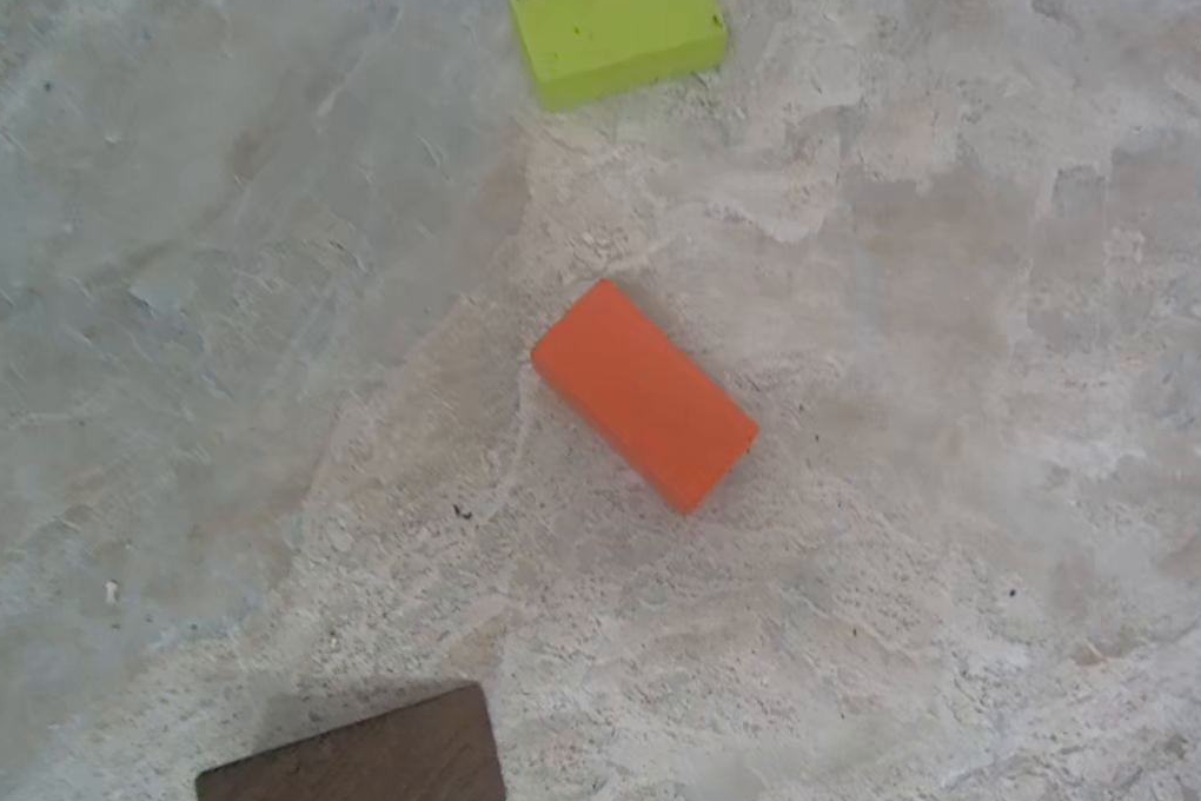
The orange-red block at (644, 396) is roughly 3 centimetres across.
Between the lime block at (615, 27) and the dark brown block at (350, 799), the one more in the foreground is the dark brown block.
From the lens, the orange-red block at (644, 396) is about 22 centimetres away.
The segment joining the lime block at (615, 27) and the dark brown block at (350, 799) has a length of 21 centimetres.
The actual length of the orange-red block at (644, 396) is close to 6 centimetres.
